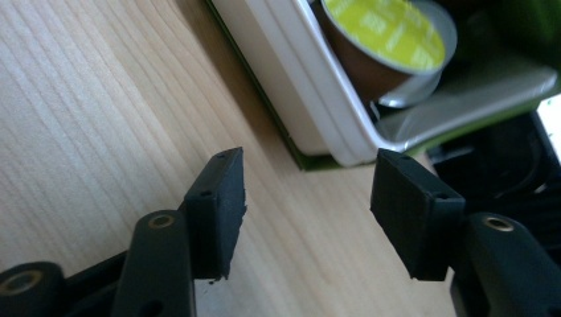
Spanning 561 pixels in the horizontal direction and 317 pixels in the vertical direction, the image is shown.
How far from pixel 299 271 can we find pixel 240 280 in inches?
1.57

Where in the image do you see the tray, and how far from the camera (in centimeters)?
(311, 99), 11.6 centimeters

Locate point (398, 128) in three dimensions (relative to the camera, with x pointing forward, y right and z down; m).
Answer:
(0.126, 0.052, -0.013)

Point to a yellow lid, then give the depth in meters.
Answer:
(389, 40), 0.108 meters

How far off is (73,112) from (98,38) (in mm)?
33

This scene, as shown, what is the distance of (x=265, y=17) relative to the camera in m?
0.112

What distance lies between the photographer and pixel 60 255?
0.079m

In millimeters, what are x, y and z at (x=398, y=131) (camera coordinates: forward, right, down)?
(124, 51, -12)

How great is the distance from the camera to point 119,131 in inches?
4.02

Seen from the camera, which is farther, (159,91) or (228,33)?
(228,33)

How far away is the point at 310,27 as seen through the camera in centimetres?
10.3

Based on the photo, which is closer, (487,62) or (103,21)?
(103,21)

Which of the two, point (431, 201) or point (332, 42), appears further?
point (332, 42)

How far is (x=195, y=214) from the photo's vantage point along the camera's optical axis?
6.8 centimetres

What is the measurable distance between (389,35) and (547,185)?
85.1 cm

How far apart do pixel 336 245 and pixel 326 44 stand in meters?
0.125

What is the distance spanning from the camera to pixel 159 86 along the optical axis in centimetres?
12.1

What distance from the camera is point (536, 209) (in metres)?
0.700

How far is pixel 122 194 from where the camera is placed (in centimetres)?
9.6
